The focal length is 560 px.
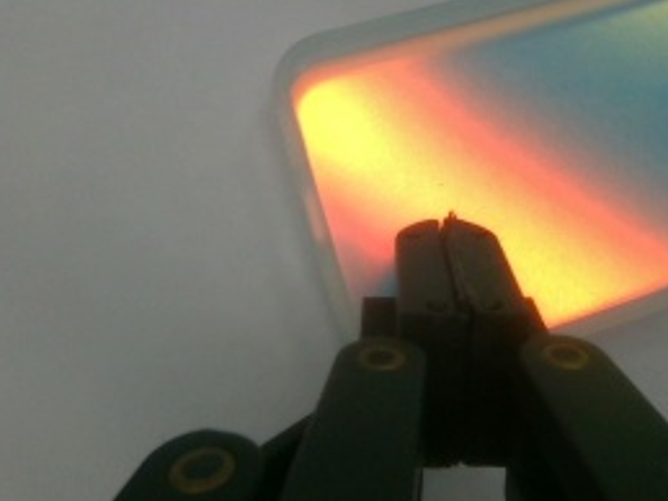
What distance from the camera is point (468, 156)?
0.14 m

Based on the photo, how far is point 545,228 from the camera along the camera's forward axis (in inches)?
5.48

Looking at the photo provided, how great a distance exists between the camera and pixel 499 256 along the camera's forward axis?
0.09 m

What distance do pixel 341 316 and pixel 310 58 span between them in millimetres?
68

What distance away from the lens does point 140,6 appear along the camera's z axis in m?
0.15

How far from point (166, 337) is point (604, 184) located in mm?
117

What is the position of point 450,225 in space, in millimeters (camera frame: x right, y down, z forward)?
(25, -5, 116)

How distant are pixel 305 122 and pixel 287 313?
1.94 inches

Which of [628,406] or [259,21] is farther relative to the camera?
[259,21]

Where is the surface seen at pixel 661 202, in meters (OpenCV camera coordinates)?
(0.086, -0.012, 0.138)

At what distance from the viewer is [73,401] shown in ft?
0.46

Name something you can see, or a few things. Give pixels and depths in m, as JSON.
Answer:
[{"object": "case", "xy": [620, 138], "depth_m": 0.141}]

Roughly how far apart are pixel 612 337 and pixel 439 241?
6.1 cm

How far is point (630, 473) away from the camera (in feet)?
0.17

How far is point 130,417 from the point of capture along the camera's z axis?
140mm

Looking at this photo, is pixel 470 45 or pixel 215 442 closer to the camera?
pixel 215 442

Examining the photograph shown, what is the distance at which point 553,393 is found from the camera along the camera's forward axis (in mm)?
64
